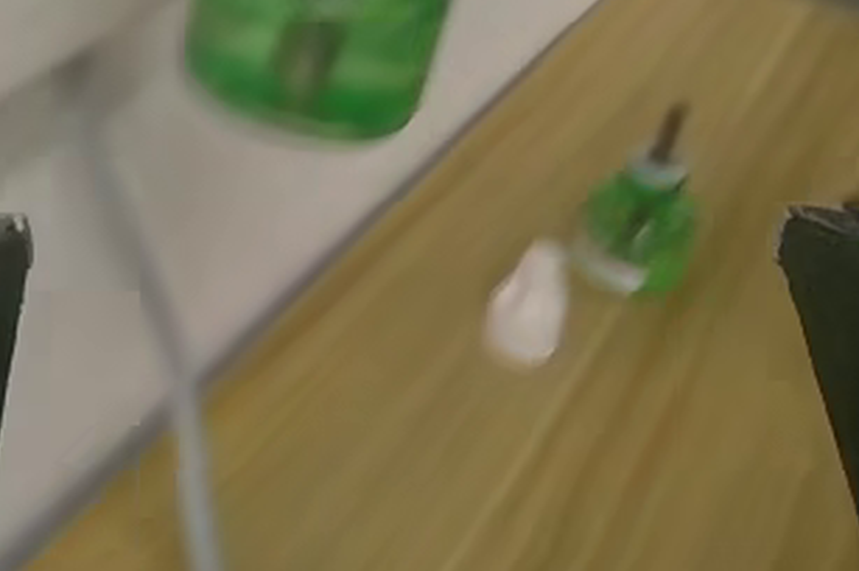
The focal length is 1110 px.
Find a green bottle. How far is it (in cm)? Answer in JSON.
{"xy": [639, 219], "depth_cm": 41.7}
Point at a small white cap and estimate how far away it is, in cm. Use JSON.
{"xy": [527, 312], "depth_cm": 39.1}
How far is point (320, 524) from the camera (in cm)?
33.8
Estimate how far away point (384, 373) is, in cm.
39.0
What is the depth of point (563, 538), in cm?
34.2
